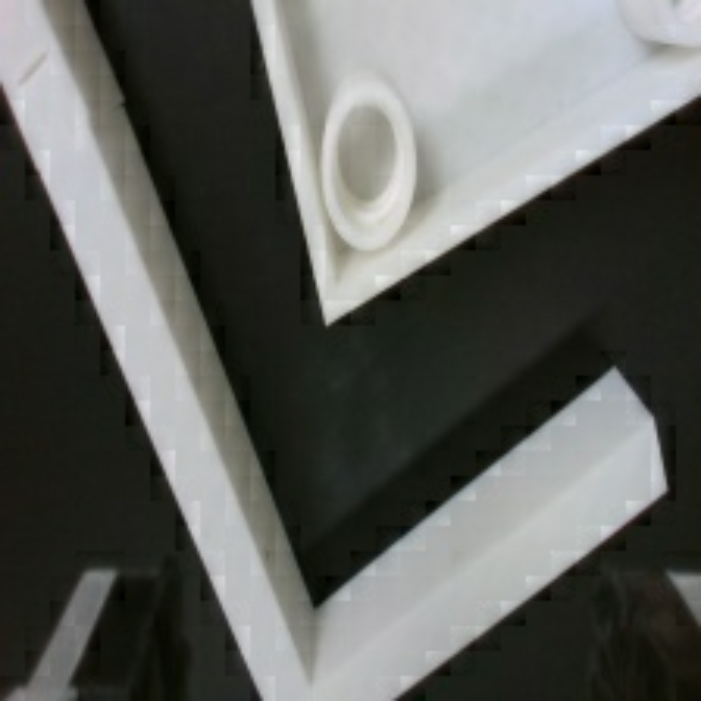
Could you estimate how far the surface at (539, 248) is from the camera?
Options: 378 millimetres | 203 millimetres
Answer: 203 millimetres
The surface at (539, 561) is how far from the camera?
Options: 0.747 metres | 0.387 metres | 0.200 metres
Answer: 0.200 metres
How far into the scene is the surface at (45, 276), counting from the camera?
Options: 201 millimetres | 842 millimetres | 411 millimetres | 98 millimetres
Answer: 201 millimetres
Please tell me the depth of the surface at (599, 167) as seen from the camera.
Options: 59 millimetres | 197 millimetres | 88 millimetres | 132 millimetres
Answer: 197 millimetres
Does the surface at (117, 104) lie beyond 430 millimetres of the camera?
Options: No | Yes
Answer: No
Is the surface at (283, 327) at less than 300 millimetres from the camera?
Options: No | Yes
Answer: Yes
